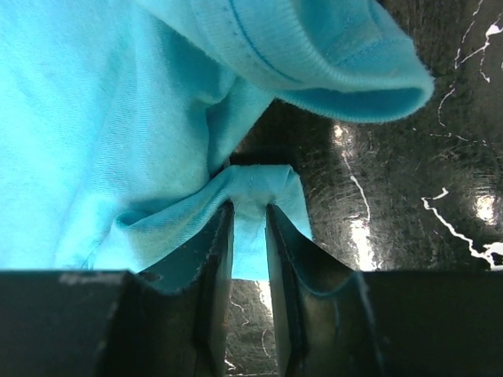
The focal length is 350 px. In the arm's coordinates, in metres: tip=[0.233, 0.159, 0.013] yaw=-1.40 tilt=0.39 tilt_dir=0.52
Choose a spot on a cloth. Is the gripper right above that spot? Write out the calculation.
Cloth: pixel (121, 68)
Spot straight below the gripper: (248, 213)
Error right in the picture ~ -0.044 m
Error up in the picture ~ 0.060 m
Picture right, in the arm's axes = (cos(yaw), sin(yaw)) = (cos(-1.40), sin(-1.40)) = (0.170, -0.985)
Picture up, in the arm's axes = (-sin(yaw), cos(yaw)) = (0.985, 0.170)
Move = error right * picture right + error up * picture up = -0.044 * (0.170, -0.985) + 0.060 * (0.985, 0.170) = (0.052, 0.054) m
New position = tip + move = (0.233, 0.159) + (0.052, 0.054) = (0.285, 0.213) m
Distance to move = sqrt(0.052**2 + 0.054**2) = 0.075 m
Lined up (within 0.02 m)? 0.075 >= 0.02, so no
